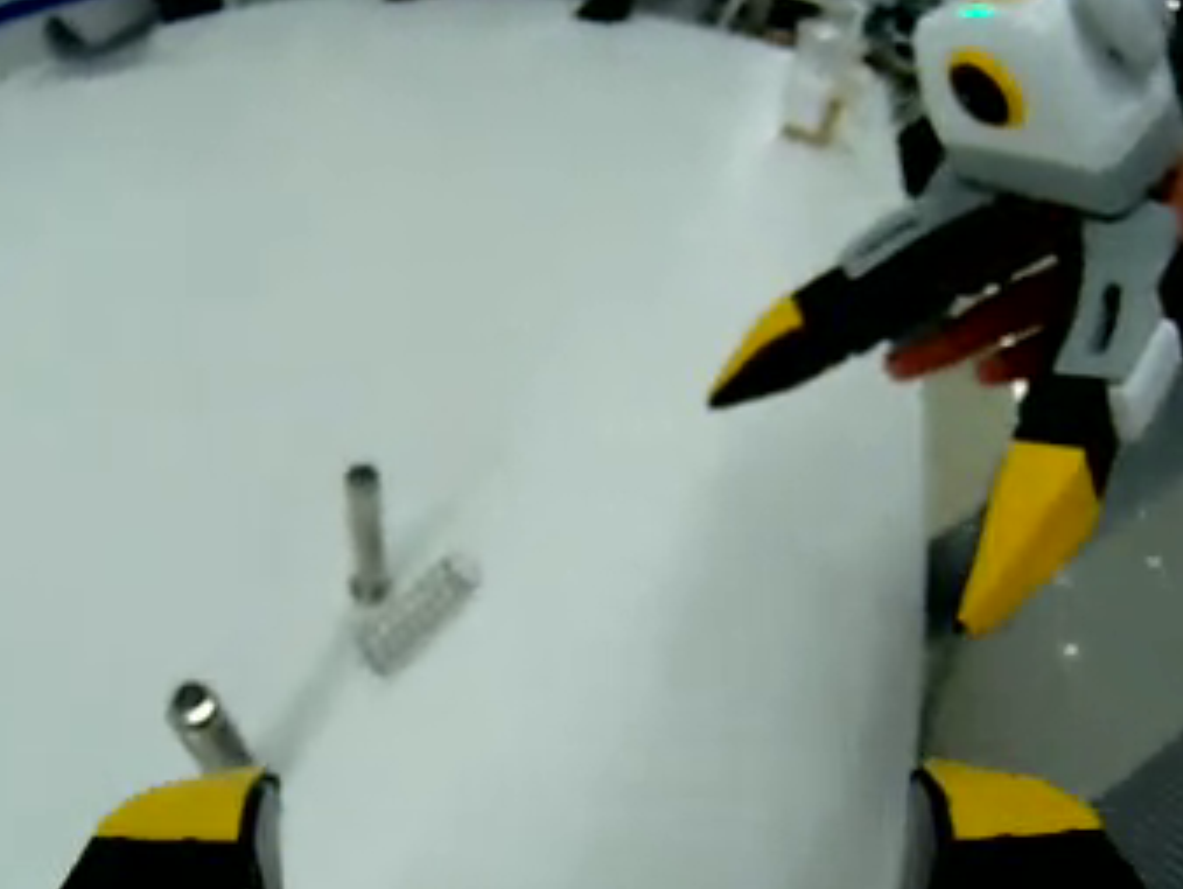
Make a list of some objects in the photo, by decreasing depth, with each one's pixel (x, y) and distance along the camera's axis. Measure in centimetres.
silver metal cylinder: [365, 516], 22.9 cm
silver metal cylinder: [197, 715], 15.6 cm

